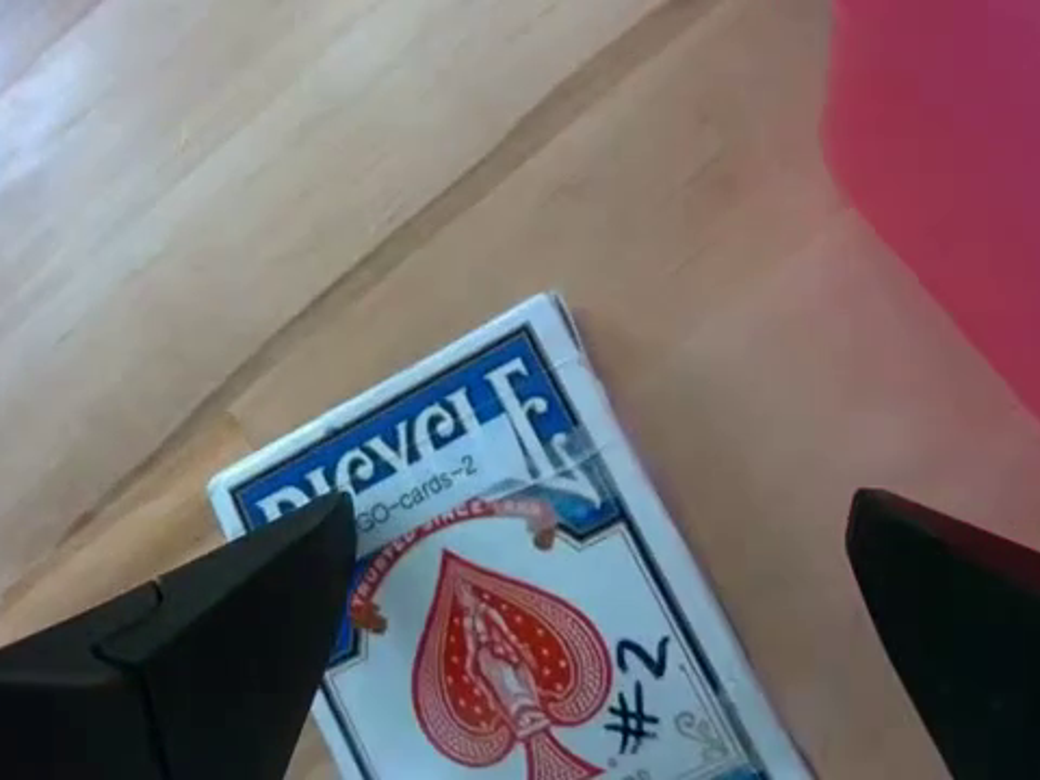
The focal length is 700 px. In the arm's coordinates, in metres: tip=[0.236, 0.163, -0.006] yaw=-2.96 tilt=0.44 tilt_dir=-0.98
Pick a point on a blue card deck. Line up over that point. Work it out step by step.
Blue card deck: at (492, 586)
Where the gripper would land: (608, 519)
Offset right in the picture ≈ -0.017 m
Offset up in the picture ≈ -0.010 m
Picture right, in the arm's axes = (cos(yaw), sin(yaw)) = (cos(-2.96), sin(-2.96)) = (-0.984, -0.181)
Picture up, in the arm's axes = (-sin(yaw), cos(yaw)) = (0.181, -0.984)
Move = offset right × picture right + offset up × picture up = -0.017 × (-0.984, -0.181) + (-0.010) × (0.181, -0.984) = (0.015, 0.013) m
Target = tip + move = (0.236, 0.163) + (0.015, 0.013) = (0.251, 0.176) m
Distance to move = √(0.015² + 0.013²) = 0.01985 m
Lined up to begin with (within 0.02 m)? 0.01985 < 0.02, so yes
